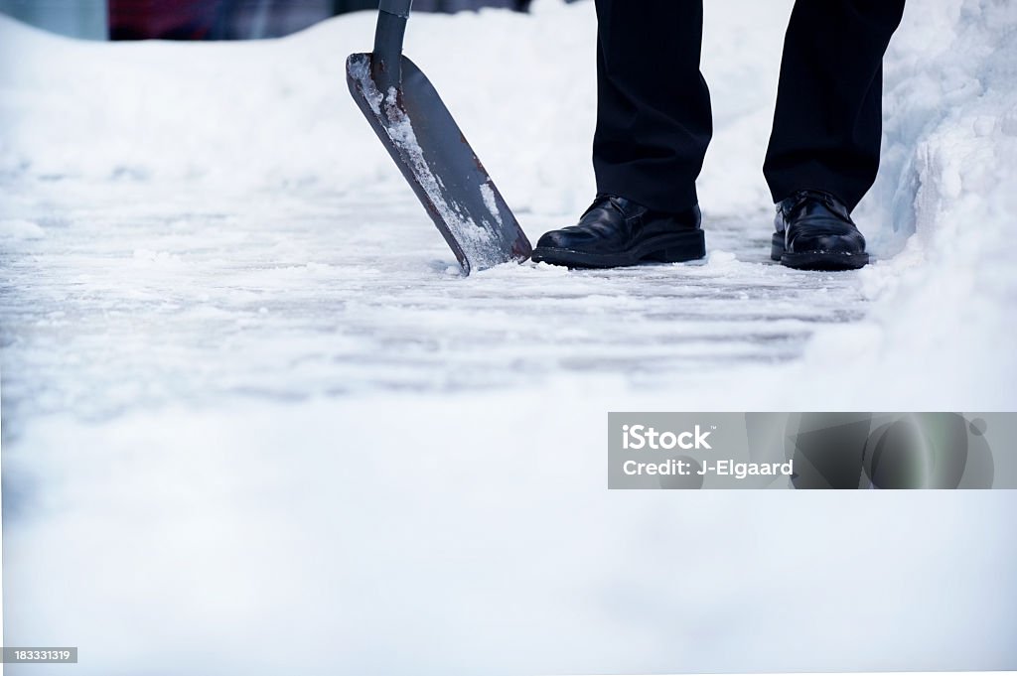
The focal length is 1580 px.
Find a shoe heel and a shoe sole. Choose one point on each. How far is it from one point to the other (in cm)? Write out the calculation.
Shoe heel: at (681, 249), depth ≈ 259.9 cm
Shoe sole: at (632, 256), depth ≈ 253.5 cm
Offset in the image plane ≈ 8.8 cm
Depth offset = 259.9 - 253.5 = 6.4 cm
Total distance = √(offset in the image plane² + depth offset²) = √(8.8² + 6.4²) = 10.9 cm
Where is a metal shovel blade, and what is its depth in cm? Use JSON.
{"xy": [439, 166], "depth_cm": 243.6}
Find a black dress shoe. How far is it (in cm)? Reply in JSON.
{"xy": [624, 236], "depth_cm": 253.6}
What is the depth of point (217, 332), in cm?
218.5
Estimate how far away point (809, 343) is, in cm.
215.9
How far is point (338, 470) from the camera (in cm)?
208.2
